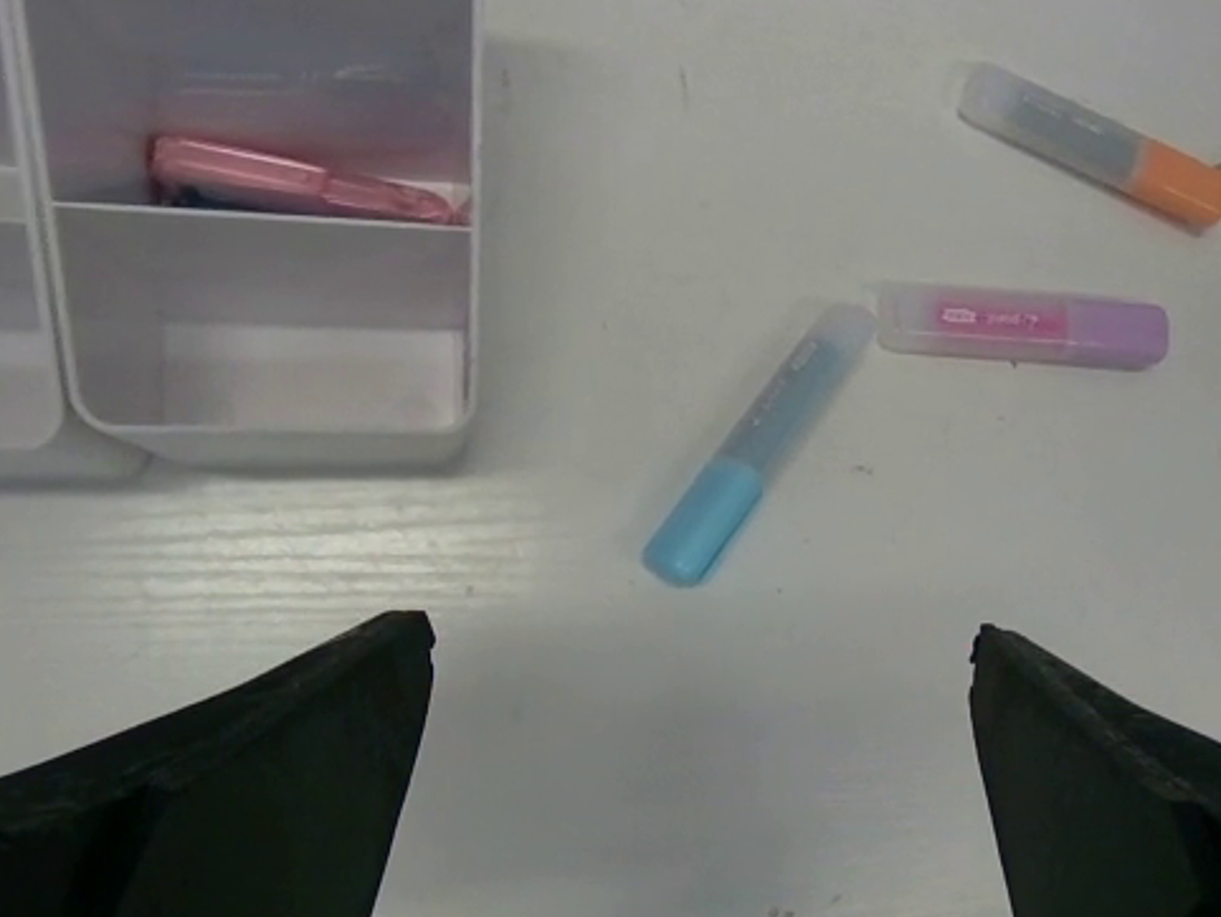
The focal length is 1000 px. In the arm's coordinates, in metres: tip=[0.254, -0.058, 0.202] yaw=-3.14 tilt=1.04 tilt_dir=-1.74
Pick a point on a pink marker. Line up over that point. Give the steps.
Pink marker: at (941, 320)
Going straight down, the gripper lands at: (563, 653)
Gap right in the image ≈ 0.131 m
Gap up in the image ≈ 0.122 m
Image right, in the arm's axes = (cos(yaw), sin(yaw)) = (cos(-3.14), sin(-3.14)) = (-1.000, -0.002)
Image up, in the arm's axes = (-sin(yaw), cos(yaw)) = (0.002, -1.000)
Move = gap right · image right + gap up · image up = 0.131 · (-1.000, -0.002) + 0.122 · (0.002, -1.000) = (-0.131, -0.122) m
Target = tip + move = (0.254, -0.058) + (-0.131, -0.122) = (0.123, -0.180) m
Distance to move = √((-0.131)² + (-0.122)²) = 0.179 m
Lined up before moving (within 0.02 m)? 0.179 ≥ 0.02, so no
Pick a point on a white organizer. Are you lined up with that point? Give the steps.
White organizer: at (224, 338)
Going straight down, the gripper lands at: (563, 653)
Gap right in the image ≈ -0.109 m
Gap up in the image ≈ 0.096 m
Image right, in the arm's axes = (cos(yaw), sin(yaw)) = (cos(-3.14), sin(-3.14)) = (-1.000, -0.002)
Image up, in the arm's axes = (-sin(yaw), cos(yaw)) = (0.002, -1.000)
Move = gap right · image right + gap up · image up = -0.109 · (-1.000, -0.002) + 0.096 · (0.002, -1.000) = (0.109, -0.096) m
Target = tip + move = (0.254, -0.058) + (0.109, -0.096) = (0.363, -0.154) m
Distance to move = √(0.109² + (-0.096)²) = 0.145 m
Lined up (within 0.02 m)? 0.145 ≥ 0.02, so no
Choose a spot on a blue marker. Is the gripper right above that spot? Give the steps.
Blue marker: at (710, 515)
Going straight down, the gripper lands at: (563, 653)
Gap right in the image ≈ 0.045 m
Gap up in the image ≈ 0.046 m
Image right, in the arm's axes = (cos(yaw), sin(yaw)) = (cos(-3.14), sin(-3.14)) = (-1.000, -0.002)
Image up, in the arm's axes = (-sin(yaw), cos(yaw)) = (0.002, -1.000)
Move = gap right · image right + gap up · image up = 0.045 · (-1.000, -0.002) + 0.046 · (0.002, -1.000) = (-0.045, -0.046) m
Target = tip + move = (0.254, -0.058) + (-0.045, -0.046) = (0.209, -0.104) m
Distance to move = √((-0.045)² + (-0.046)²) = 0.064 m
Lined up (within 0.02 m)? 0.064 ≥ 0.02, so no
